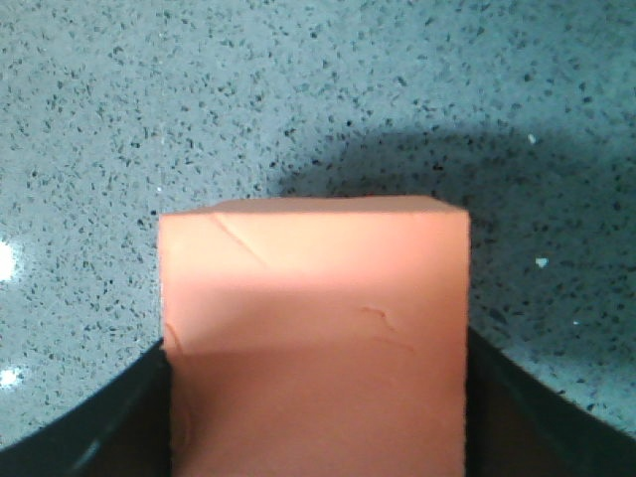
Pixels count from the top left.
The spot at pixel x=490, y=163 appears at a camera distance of 6.2 inches.
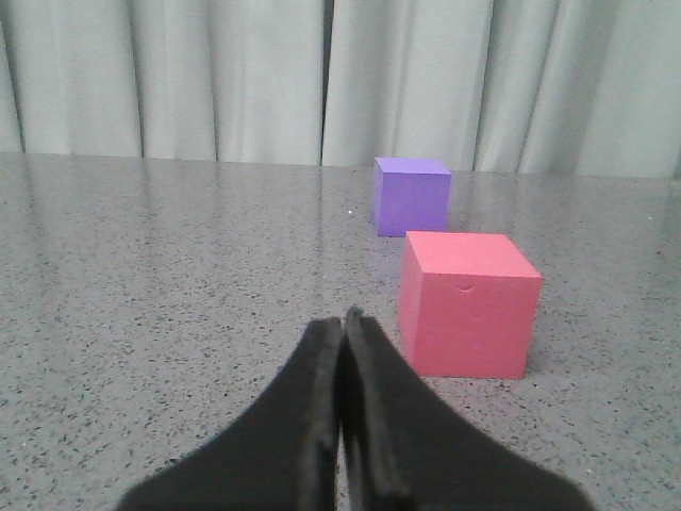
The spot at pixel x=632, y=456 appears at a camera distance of 9.0 inches.
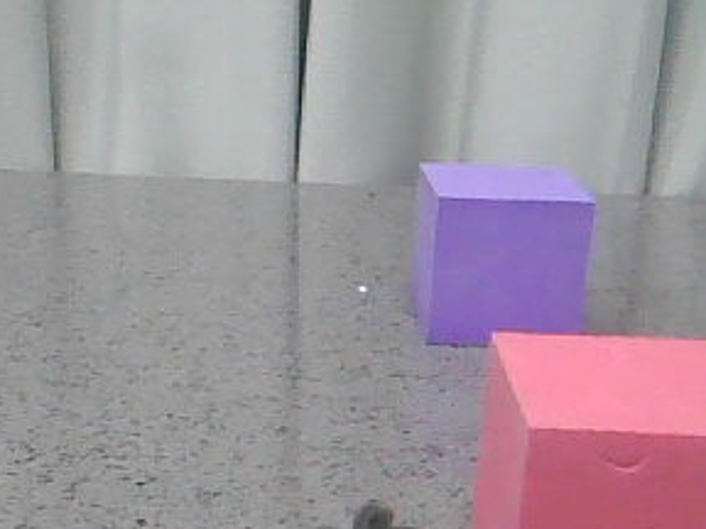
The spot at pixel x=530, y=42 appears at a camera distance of 27.7 inches.
